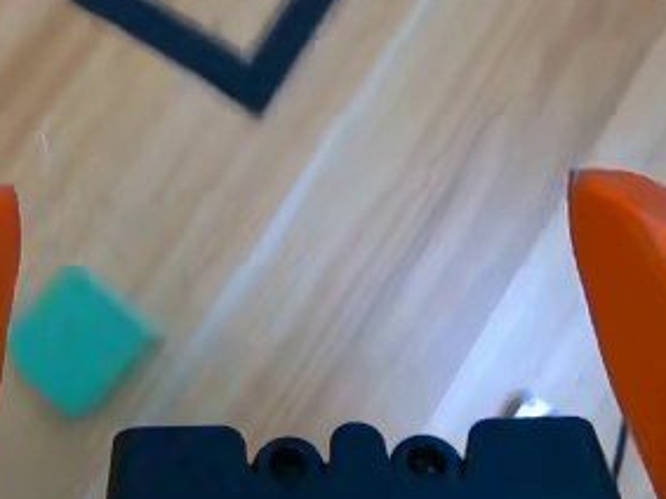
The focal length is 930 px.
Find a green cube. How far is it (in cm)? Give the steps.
Pixel: (81, 340)
Edge pixels: (37, 386), (116, 296)
Span in pixels = √((116 − 37)² + (386 − 296)²) = 120 px
Actual span ≈ 4.2 cm
Distance = focal length × actual span / span in pixels = 930 × 4.2 / 120 = 32.5 cm
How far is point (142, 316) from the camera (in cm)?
36.7
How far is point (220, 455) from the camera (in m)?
0.079
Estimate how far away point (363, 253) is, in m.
0.366
